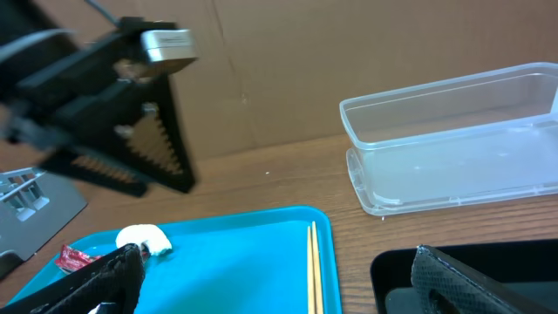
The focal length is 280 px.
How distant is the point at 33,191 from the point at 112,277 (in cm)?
57.8

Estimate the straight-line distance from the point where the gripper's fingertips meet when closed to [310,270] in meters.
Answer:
0.236

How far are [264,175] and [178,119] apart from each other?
1.173 ft

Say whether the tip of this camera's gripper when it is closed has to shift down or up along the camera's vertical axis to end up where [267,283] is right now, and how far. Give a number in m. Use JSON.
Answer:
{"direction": "down", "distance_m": 0.107}

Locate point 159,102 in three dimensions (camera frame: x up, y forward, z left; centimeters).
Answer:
(3.4, 18.0, 7.5)

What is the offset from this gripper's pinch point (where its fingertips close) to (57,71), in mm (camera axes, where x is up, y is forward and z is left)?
(79, 52, 115)

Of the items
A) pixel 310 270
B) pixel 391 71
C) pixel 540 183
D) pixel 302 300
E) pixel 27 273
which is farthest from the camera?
pixel 391 71

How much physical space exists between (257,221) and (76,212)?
0.417 m

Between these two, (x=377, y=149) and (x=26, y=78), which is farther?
(x=377, y=149)

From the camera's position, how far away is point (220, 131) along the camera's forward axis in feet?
2.121

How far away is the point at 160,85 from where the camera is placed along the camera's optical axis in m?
0.179

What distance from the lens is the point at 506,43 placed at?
0.513 meters

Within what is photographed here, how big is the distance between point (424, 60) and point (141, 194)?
0.543 metres

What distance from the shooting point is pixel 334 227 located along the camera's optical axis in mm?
372

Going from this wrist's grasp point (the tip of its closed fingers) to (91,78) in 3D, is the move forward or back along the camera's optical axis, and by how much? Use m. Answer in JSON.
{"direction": "forward", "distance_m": 0.061}

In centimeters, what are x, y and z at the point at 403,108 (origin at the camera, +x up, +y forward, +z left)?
(7.8, 46.7, -21.0)

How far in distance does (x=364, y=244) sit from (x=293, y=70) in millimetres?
370

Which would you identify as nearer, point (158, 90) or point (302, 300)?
point (158, 90)

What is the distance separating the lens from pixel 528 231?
0.977 ft

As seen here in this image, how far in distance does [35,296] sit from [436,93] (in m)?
0.517

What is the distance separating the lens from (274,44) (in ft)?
1.798

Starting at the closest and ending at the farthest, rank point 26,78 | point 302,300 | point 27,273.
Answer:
point 26,78
point 302,300
point 27,273

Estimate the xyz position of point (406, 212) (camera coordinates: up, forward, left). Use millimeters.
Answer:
(-73, 364, -168)

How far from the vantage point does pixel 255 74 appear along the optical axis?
22.79 inches

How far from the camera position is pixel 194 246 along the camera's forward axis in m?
0.397

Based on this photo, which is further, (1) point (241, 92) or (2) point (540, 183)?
(1) point (241, 92)

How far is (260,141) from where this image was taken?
0.651m
